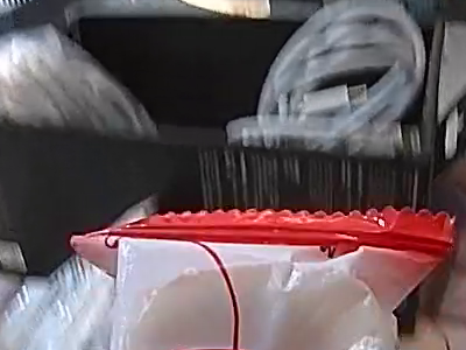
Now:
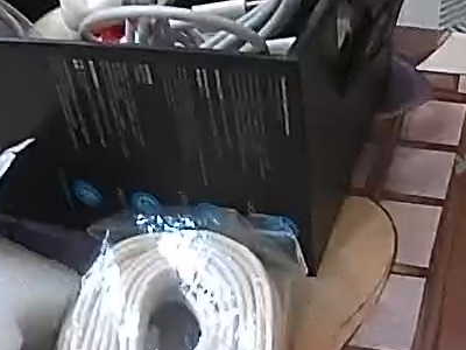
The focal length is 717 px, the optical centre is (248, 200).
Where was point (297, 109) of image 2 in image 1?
hidden
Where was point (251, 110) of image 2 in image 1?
hidden
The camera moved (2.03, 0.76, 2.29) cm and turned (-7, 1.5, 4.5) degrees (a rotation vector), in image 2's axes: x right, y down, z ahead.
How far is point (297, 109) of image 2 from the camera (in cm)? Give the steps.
Same point in image 1: hidden, so can't triangulate
Depth ≈ 17.5 cm
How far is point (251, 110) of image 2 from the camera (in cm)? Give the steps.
Same point in image 1: hidden, so can't triangulate
Depth ≈ 18.0 cm
